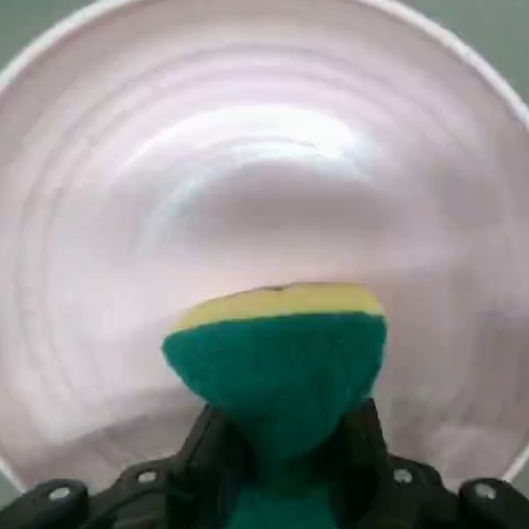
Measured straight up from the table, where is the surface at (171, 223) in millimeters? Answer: 0
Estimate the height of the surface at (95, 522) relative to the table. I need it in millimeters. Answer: 78
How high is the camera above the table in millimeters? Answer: 153
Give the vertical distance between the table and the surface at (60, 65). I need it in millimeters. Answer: 19
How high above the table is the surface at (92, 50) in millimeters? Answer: 18
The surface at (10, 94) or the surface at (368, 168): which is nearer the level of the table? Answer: surface at (368, 168)
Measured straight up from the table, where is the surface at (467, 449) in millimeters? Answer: 16
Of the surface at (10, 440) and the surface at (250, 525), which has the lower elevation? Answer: surface at (10, 440)
